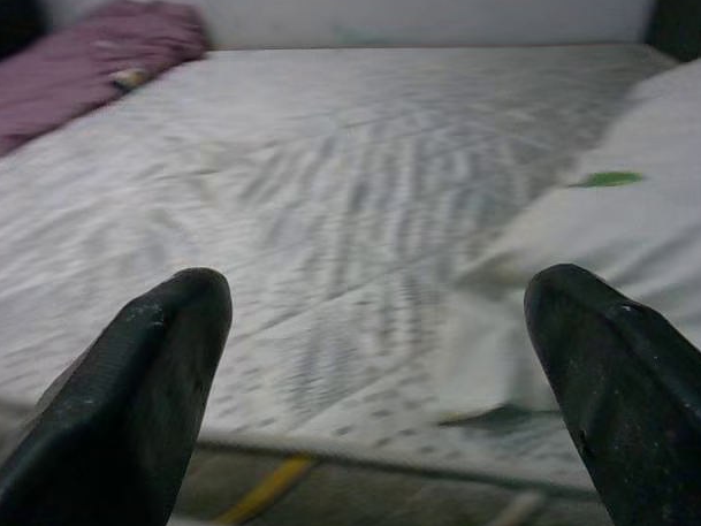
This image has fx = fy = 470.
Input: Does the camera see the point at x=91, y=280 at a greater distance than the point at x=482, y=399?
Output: Yes.
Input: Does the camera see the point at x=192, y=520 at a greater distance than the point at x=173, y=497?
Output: Yes.
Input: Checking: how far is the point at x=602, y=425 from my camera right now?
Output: I'd estimate 73 millimeters.
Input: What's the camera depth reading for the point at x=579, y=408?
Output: 80 millimeters, roughly.
